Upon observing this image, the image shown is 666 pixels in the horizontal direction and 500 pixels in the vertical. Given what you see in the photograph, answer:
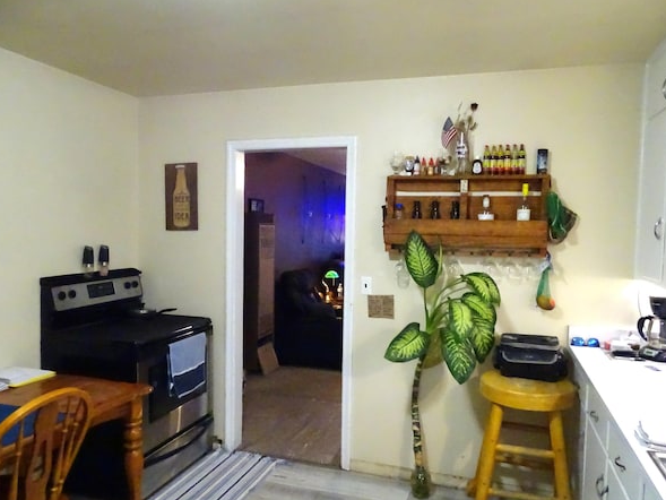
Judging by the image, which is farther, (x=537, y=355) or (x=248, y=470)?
(x=248, y=470)

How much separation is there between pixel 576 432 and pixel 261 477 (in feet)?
5.73

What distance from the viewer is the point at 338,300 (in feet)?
20.3

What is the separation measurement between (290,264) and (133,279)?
266cm

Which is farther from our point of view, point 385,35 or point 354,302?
point 354,302

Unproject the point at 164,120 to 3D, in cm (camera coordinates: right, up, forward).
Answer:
(-110, 85, 331)

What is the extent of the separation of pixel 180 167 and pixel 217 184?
0.29m

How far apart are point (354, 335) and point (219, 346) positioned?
2.96 feet

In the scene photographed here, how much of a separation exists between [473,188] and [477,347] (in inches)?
33.8

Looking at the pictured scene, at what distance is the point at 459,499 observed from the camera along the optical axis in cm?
268

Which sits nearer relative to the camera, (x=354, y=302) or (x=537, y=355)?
(x=537, y=355)

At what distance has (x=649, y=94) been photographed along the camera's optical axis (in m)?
2.40

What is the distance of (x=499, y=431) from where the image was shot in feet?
7.66

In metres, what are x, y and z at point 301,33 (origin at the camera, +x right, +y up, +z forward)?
(-0.14, 0.94, 2.20)

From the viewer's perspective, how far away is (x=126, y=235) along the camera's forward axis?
130 inches

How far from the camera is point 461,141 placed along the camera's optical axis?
2.65 meters

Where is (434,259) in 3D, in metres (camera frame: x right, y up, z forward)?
(0.51, -0.05, 2.53)

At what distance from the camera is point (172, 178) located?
3300 mm

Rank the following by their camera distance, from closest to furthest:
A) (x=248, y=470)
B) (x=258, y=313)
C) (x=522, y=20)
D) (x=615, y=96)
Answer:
(x=522, y=20) → (x=615, y=96) → (x=248, y=470) → (x=258, y=313)

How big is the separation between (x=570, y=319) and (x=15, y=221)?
2.91 m

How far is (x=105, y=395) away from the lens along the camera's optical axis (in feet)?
7.06

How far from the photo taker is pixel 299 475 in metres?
2.94

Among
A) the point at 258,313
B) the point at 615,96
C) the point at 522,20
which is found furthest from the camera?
the point at 258,313
